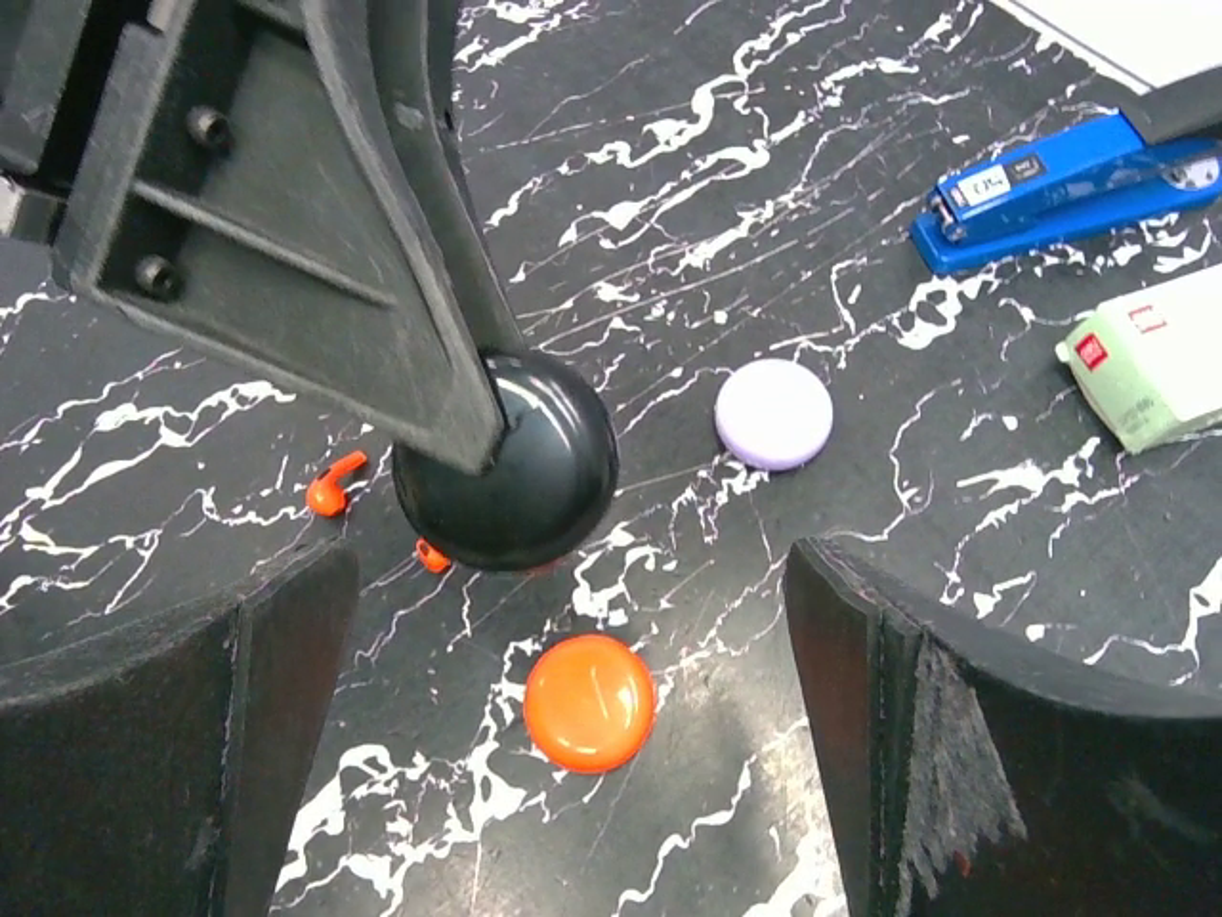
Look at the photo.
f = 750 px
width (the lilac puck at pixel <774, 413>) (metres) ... 0.05
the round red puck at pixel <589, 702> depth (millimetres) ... 275
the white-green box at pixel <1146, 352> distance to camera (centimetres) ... 29
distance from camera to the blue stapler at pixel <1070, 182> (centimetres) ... 33
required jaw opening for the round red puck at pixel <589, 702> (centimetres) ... 5
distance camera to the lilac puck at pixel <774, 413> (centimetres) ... 31
